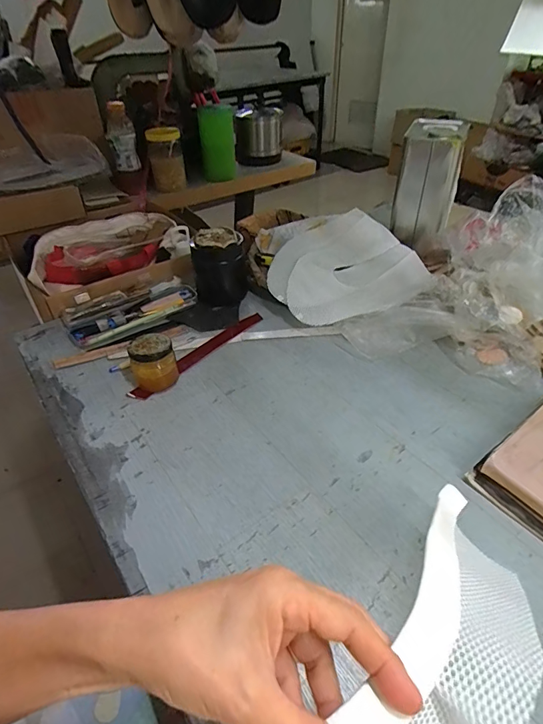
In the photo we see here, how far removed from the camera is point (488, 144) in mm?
1749

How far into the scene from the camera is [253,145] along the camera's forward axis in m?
1.23

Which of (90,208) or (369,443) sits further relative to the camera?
(90,208)

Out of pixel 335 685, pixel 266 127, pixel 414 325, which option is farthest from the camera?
pixel 266 127

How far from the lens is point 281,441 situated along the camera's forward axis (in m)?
0.53

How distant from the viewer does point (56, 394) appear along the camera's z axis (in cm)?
59.9

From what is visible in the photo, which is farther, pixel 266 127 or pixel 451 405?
pixel 266 127

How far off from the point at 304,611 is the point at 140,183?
1092 millimetres

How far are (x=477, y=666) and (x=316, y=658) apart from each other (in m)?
0.09

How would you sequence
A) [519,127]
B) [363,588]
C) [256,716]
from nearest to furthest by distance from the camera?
1. [256,716]
2. [363,588]
3. [519,127]

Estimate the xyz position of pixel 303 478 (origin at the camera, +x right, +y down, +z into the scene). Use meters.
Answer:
(0.037, 0.134, 0.484)

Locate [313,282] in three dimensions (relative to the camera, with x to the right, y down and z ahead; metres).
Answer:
(0.071, -0.134, 0.706)

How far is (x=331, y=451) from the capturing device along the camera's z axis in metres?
0.51

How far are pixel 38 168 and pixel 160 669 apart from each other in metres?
1.13

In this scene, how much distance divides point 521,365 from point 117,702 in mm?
619

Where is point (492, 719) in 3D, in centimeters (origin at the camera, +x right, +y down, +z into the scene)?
(10.8, 17.5, 20.5)

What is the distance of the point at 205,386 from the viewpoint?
596mm

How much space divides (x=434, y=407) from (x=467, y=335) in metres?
0.13

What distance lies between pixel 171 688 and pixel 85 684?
0.07 m

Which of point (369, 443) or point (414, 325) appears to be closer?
point (369, 443)

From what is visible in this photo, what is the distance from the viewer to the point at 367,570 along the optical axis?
1.323ft

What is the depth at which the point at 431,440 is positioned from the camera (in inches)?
20.58

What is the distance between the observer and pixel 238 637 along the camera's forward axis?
21.0 cm
